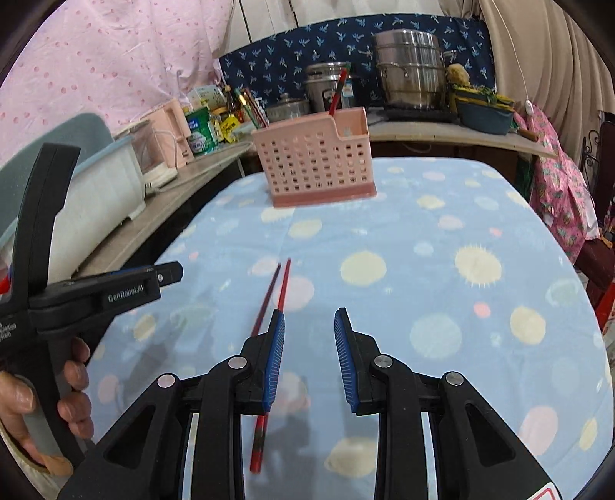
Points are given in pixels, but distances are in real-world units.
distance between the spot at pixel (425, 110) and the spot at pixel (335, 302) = 81.0cm.
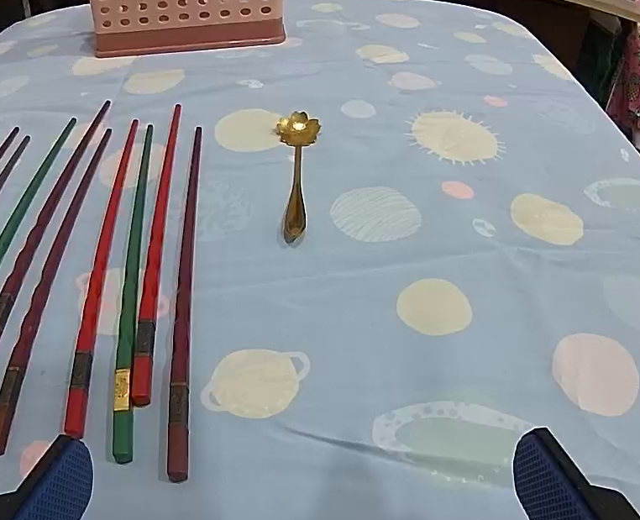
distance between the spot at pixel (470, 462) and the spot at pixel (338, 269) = 11.2cm.
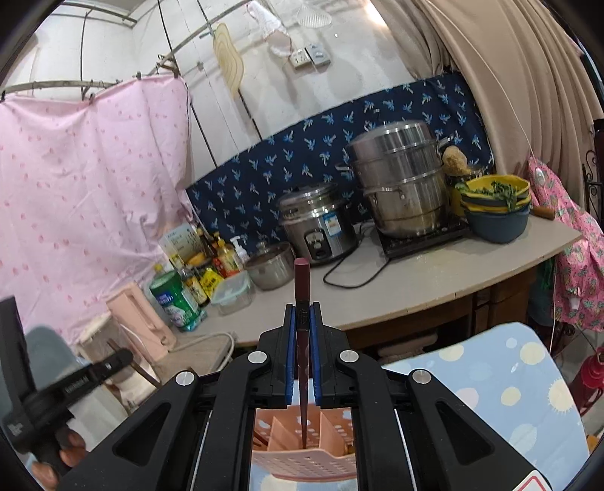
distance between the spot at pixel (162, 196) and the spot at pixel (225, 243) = 37.8cm.
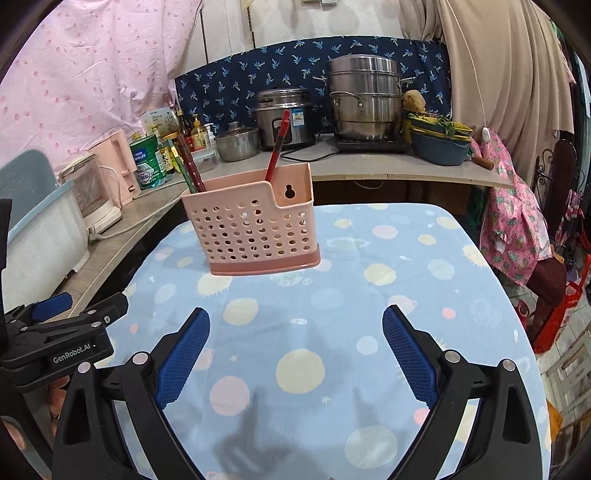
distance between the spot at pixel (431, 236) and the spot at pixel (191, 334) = 40.9cm.
